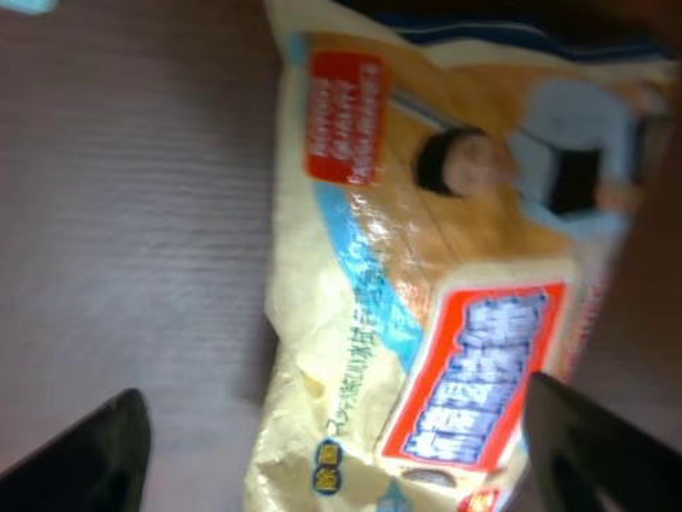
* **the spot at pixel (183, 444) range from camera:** 8.0 inches.
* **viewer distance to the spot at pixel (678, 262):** 8.1 inches.
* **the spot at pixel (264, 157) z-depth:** 6.1 inches.
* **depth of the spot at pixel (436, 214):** 4.6 inches.
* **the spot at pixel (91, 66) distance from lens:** 5.3 inches.
